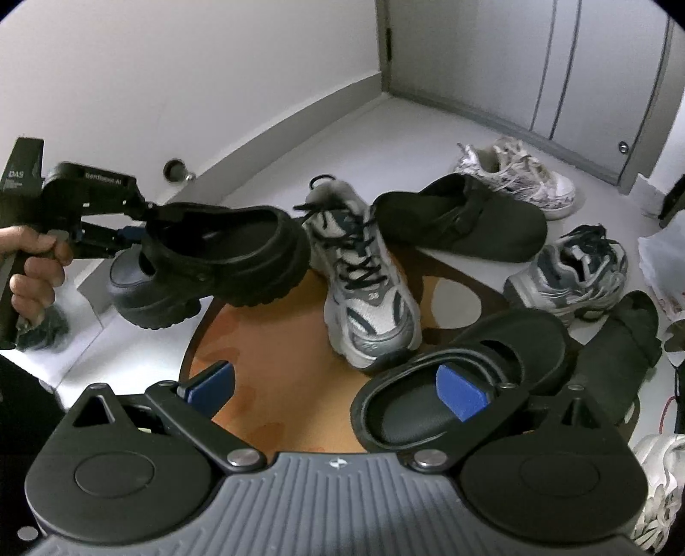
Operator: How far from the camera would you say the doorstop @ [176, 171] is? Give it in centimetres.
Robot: The doorstop @ [176, 171] sits 46cm from the camera.
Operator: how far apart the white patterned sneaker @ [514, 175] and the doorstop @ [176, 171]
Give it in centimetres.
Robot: As the crow flies, the white patterned sneaker @ [514, 175] to the doorstop @ [176, 171] is 57cm.
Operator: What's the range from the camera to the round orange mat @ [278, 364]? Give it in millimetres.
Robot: The depth of the round orange mat @ [278, 364] is 381mm.
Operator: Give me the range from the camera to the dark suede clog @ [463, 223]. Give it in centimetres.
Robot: Measured from the camera, the dark suede clog @ [463, 223] is 40cm away.
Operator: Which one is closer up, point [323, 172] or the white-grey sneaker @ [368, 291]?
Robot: Looking at point [323, 172] and the white-grey sneaker @ [368, 291], what sits nearer the lens is the white-grey sneaker @ [368, 291].
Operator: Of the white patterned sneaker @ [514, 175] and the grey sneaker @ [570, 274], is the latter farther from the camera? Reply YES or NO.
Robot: NO.
